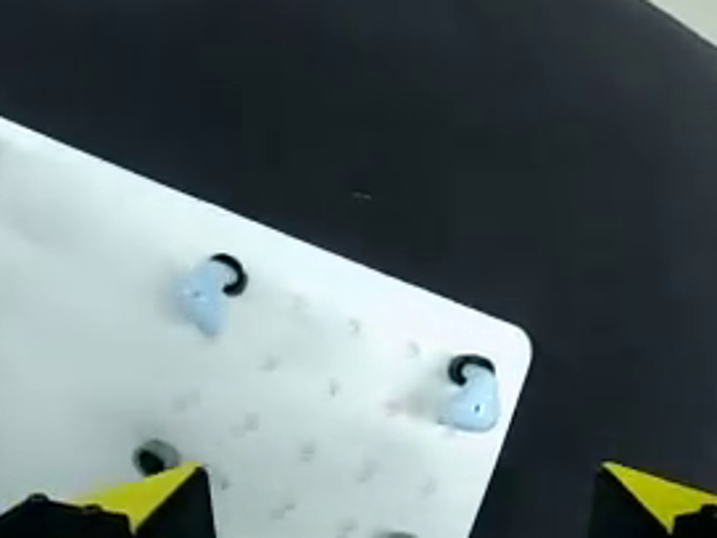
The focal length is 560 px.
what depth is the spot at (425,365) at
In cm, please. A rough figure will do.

Roughly 17 cm.

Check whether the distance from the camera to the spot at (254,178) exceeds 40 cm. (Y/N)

N.

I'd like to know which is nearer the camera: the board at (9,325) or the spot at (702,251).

The board at (9,325).

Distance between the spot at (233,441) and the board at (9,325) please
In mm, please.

Roughly 86 mm.

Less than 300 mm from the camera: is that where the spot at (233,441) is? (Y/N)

Y.

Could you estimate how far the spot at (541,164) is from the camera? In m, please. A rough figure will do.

Roughly 0.19 m.

